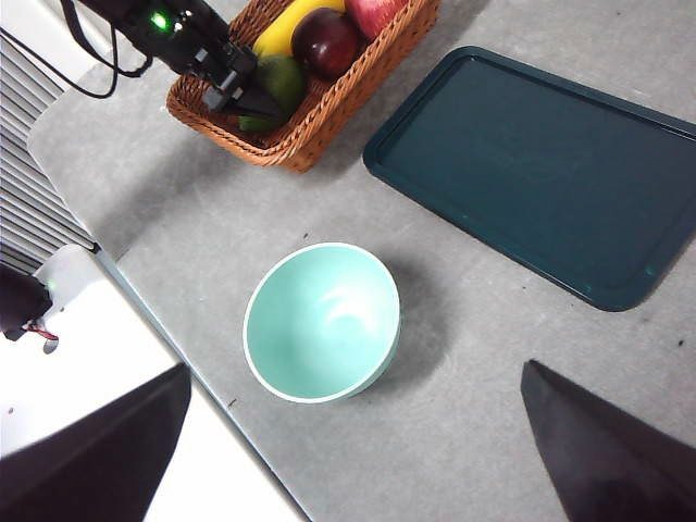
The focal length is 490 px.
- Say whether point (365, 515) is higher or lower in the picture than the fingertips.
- Lower
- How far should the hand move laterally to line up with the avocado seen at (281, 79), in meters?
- Left: 0.071 meters
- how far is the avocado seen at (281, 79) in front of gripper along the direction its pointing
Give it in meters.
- 0.389 meters
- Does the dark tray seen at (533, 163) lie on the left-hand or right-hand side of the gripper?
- Right
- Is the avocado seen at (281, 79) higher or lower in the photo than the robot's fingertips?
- Higher
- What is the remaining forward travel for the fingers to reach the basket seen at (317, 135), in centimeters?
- 35.5 centimeters
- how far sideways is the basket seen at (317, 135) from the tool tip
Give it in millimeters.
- Left: 36 millimeters
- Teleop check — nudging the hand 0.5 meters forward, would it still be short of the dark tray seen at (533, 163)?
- No
